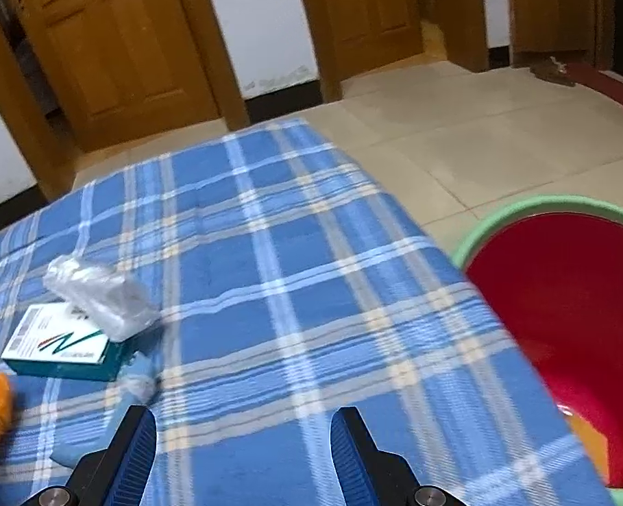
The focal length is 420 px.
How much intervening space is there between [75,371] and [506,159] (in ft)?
4.802

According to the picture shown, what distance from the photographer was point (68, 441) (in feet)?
0.611

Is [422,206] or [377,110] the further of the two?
[377,110]

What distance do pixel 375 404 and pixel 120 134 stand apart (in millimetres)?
2149

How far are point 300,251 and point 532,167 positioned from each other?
4.312 feet

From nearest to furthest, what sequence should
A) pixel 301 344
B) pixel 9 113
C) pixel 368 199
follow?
pixel 301 344 < pixel 368 199 < pixel 9 113

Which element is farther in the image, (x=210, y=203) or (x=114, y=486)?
(x=210, y=203)

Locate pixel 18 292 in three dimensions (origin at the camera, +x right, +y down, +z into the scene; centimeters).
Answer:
(-24.6, 2.7, 29.6)

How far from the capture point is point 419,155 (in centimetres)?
143.1

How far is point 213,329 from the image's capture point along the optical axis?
0.768 ft

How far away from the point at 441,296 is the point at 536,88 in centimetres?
209.9

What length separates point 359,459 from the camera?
0.088 meters

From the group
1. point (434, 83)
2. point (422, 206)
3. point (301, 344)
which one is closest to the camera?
point (301, 344)

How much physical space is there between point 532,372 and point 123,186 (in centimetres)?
37.0

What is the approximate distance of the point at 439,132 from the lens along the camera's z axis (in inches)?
60.72

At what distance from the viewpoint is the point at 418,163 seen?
1.392 m

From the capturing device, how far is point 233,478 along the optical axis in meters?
0.166

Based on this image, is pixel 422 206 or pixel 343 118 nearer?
pixel 422 206

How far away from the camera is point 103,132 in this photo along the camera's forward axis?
6.397ft

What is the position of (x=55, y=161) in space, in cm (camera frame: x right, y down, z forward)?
(-114.8, -45.7, 166.1)

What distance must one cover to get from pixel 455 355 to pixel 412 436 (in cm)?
4.9

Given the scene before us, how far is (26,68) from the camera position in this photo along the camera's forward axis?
1.800m

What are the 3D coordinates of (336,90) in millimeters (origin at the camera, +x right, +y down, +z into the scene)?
(136, -760, 1883)
